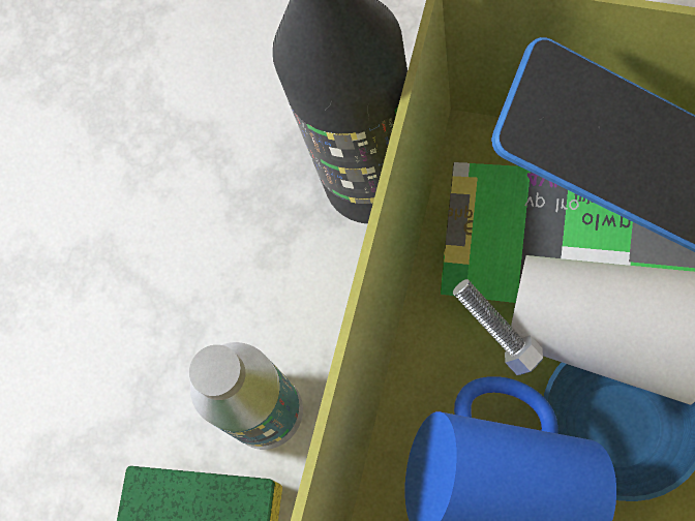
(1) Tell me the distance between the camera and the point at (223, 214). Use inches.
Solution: It's roughly 29.0 inches from the lens.
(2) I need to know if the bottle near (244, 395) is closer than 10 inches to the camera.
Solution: No
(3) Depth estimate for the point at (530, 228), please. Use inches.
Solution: The camera is 24.7 inches from the point at (530, 228).
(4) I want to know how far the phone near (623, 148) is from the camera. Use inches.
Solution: I'd estimate 22.1 inches.
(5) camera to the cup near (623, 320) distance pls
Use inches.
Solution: That's 20.7 inches.
